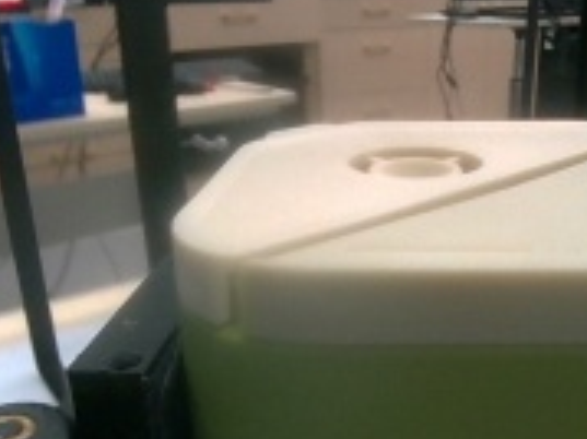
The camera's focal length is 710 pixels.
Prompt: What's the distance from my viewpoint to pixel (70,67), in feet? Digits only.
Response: 4.1

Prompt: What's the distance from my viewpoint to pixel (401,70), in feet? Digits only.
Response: 10.0

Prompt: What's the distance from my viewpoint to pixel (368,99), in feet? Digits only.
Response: 9.8

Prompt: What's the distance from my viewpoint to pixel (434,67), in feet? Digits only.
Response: 10.2

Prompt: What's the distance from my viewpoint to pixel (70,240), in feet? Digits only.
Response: 5.6

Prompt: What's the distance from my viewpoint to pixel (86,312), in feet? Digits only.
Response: 1.6

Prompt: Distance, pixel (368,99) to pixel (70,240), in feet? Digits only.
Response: 5.3

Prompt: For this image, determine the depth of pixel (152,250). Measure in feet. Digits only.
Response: 0.6

